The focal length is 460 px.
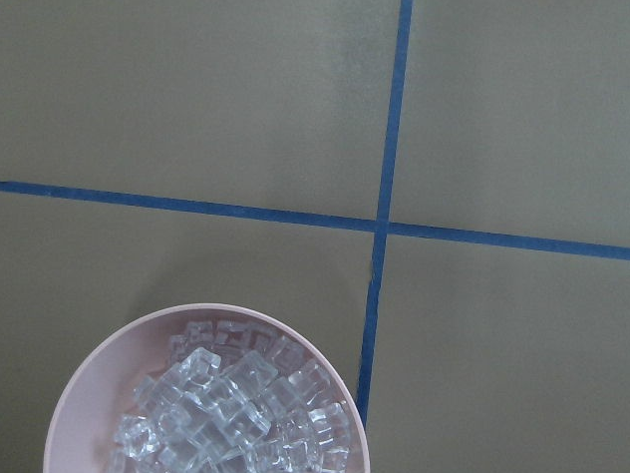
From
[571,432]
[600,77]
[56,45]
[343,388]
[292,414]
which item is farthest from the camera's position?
[56,45]

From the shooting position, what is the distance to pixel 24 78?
41.7 cm

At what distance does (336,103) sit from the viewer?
0.394 metres

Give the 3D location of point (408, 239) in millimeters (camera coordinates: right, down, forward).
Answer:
(77, 3, 380)

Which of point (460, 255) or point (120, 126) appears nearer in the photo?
point (460, 255)

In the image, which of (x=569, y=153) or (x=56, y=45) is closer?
(x=569, y=153)

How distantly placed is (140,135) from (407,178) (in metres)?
0.234

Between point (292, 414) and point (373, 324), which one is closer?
point (292, 414)

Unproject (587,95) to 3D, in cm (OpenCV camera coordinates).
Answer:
(22.6, -11.7, 38.0)

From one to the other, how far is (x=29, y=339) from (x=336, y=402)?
27.3cm

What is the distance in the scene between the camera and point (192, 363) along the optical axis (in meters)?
0.328

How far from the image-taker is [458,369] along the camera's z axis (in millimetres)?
368

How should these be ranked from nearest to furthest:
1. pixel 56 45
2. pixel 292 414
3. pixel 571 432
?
1. pixel 292 414
2. pixel 571 432
3. pixel 56 45

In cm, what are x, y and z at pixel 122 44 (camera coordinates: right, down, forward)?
(-17.3, -17.2, 41.3)

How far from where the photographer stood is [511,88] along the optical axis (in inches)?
15.17

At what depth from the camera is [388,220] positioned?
38.2cm

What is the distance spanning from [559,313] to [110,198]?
386mm

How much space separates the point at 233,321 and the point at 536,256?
24.5cm

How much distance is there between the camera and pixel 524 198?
376 mm

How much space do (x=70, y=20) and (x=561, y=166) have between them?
44.9 centimetres

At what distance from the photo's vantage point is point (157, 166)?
1.313 feet

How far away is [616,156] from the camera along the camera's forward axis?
37.4cm

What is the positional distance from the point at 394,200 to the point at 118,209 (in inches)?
9.32
